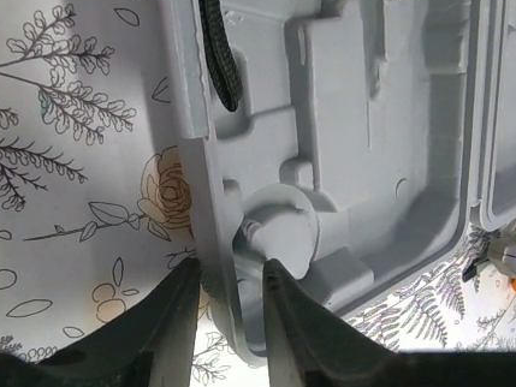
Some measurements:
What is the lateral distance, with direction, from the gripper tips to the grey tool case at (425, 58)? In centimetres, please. right: 7.6 cm
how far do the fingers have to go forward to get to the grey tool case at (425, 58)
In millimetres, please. 79 mm
